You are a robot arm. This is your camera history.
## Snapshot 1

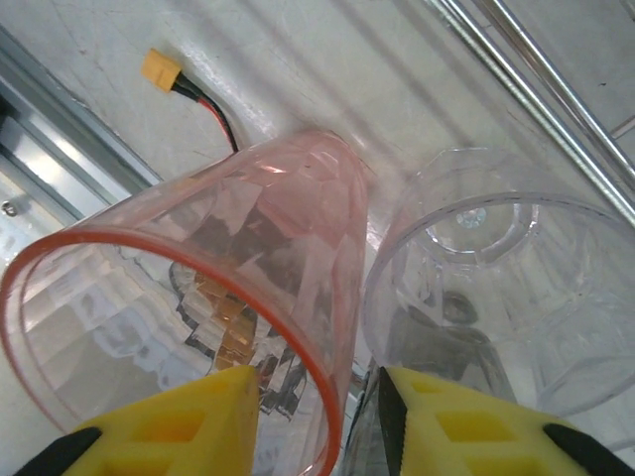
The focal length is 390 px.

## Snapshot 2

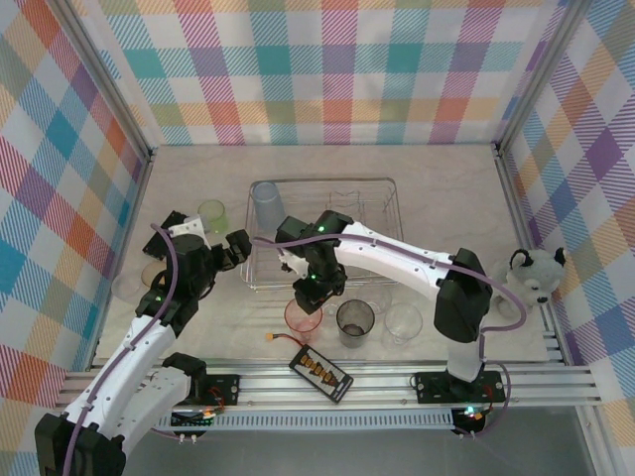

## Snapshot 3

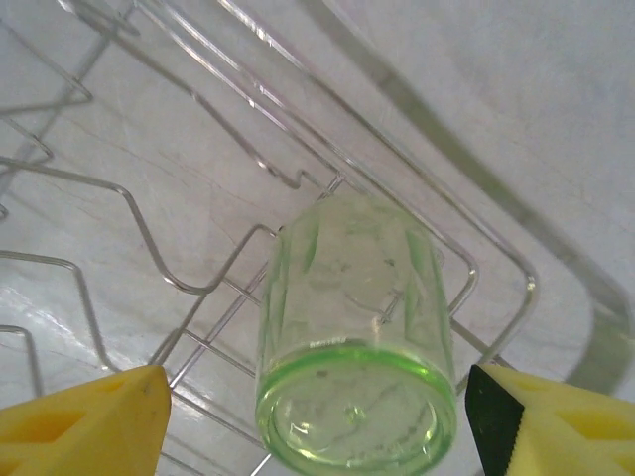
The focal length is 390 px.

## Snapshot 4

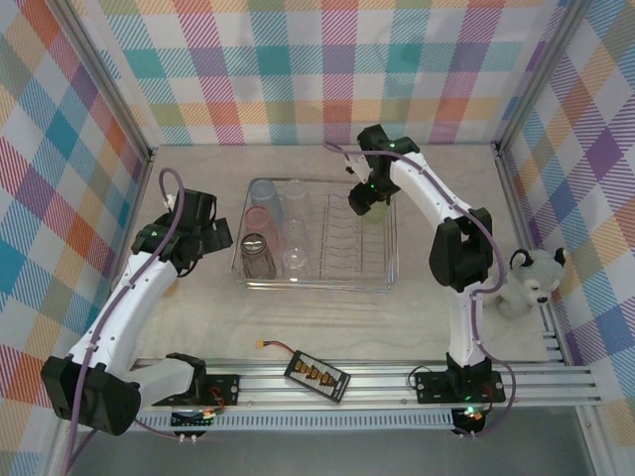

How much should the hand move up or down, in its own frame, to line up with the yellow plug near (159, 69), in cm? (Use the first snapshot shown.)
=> up by 6.3
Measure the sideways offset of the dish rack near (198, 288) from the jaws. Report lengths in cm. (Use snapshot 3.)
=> left by 6.1
